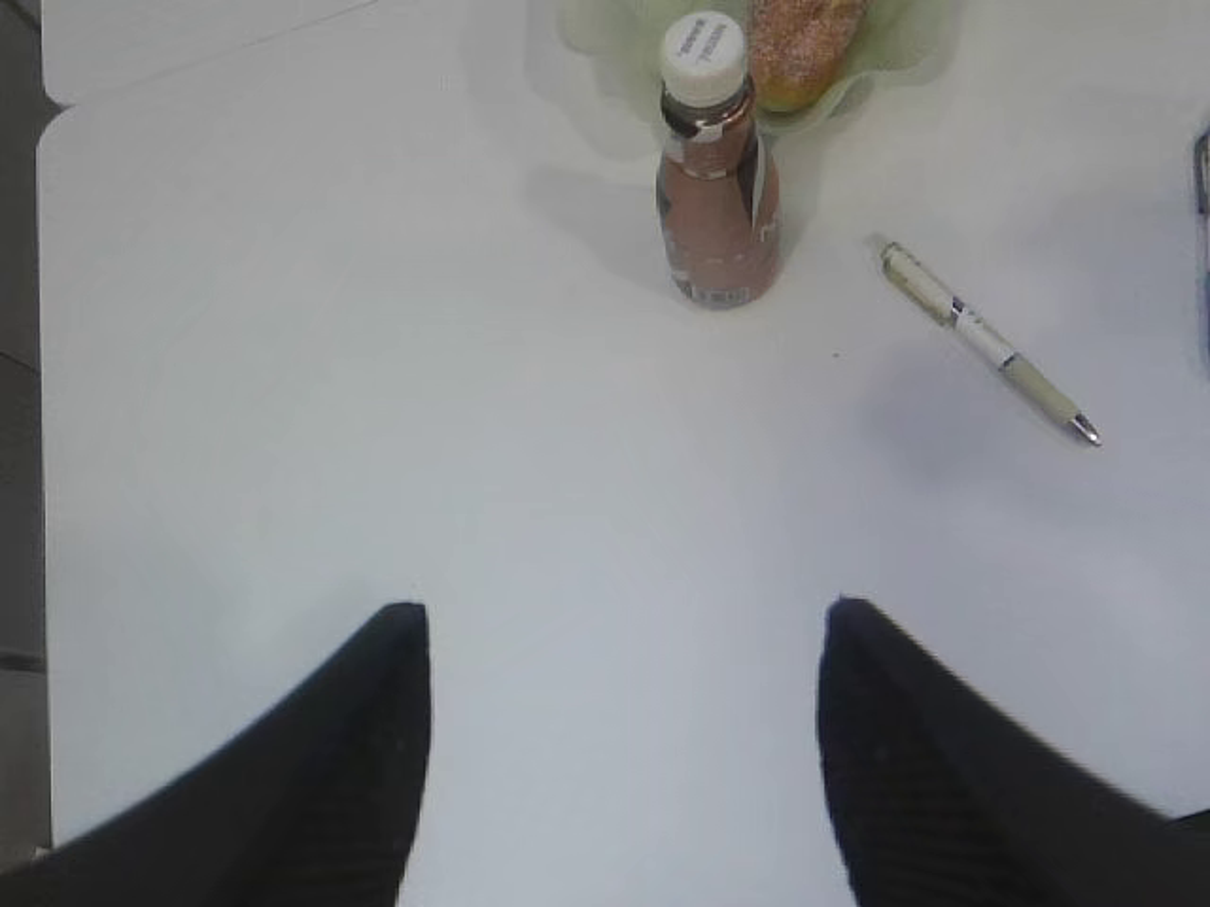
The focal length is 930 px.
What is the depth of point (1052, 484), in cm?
43.0
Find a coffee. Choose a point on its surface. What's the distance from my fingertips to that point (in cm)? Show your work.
Where the fingertips would meet: at (622, 668), depth ≈ 12.0 cm
Coffee: at (717, 171), depth ≈ 38.9 cm
Ahead = object depth - fingertip depth = 38.9 - 12.0 = 26.9 cm
Right of the fingertips ≈ 4.4 cm
Down from the fingertips ≈ -13.7 cm
Distance = √(ahead² + right² + down²) = √(26.9² + 4.4² + (-13.7)²) = 30.5 cm
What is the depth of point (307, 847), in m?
0.076
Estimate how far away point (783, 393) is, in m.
0.468
